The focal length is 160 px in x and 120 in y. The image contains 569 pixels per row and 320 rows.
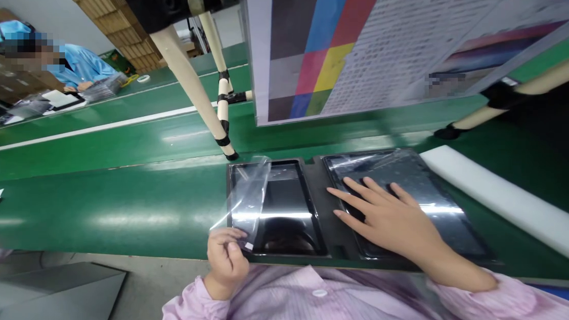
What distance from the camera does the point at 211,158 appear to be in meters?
0.433

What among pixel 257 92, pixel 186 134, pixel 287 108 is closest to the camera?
pixel 257 92

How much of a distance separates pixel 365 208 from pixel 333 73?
276 millimetres

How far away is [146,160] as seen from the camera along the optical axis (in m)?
0.429

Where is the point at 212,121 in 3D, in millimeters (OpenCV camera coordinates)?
(-128, -97, 272)

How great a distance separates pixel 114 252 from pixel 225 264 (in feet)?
1.187

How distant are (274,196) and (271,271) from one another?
51.19 inches

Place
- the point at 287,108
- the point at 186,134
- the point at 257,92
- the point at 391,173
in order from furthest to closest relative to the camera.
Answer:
1. the point at 186,134
2. the point at 391,173
3. the point at 287,108
4. the point at 257,92

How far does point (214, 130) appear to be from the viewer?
0.963 feet

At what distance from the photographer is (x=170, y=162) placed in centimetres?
42.4

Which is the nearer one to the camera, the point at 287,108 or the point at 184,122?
the point at 287,108

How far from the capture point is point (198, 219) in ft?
1.088

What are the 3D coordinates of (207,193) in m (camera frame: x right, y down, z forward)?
(-0.190, 0.115, 0.368)

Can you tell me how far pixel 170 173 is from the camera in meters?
0.397

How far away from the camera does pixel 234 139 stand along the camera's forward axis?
48.4 cm

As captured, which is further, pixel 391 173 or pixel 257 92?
pixel 391 173

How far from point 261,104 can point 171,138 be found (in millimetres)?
446

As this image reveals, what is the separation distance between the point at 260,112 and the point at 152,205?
427 mm

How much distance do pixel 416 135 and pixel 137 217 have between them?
0.771 meters

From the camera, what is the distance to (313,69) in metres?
0.219

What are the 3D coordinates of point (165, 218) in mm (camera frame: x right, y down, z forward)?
(-296, 203, 328)

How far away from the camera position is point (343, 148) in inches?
19.30

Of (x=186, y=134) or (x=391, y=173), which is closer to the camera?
(x=391, y=173)
